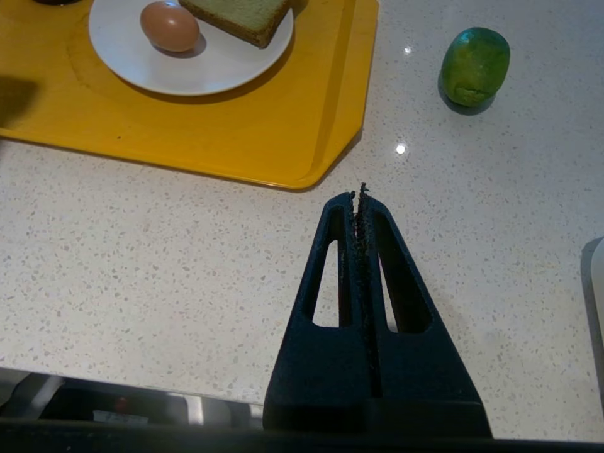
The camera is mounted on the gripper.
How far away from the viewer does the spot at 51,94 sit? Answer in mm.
365
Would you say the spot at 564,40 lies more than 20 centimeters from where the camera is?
yes
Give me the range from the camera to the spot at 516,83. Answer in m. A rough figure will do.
0.36
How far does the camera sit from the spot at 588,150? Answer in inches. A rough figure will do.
13
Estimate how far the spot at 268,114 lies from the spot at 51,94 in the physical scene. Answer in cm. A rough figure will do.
20
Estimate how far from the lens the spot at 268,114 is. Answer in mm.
354
